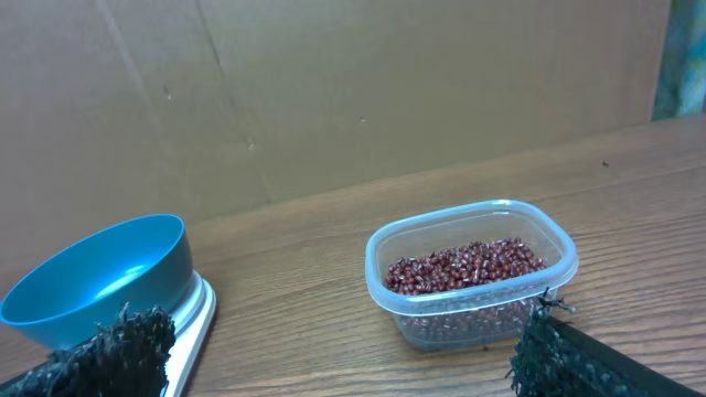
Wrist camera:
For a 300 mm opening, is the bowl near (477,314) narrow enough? Yes.
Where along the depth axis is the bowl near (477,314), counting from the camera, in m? 0.261 m or so.
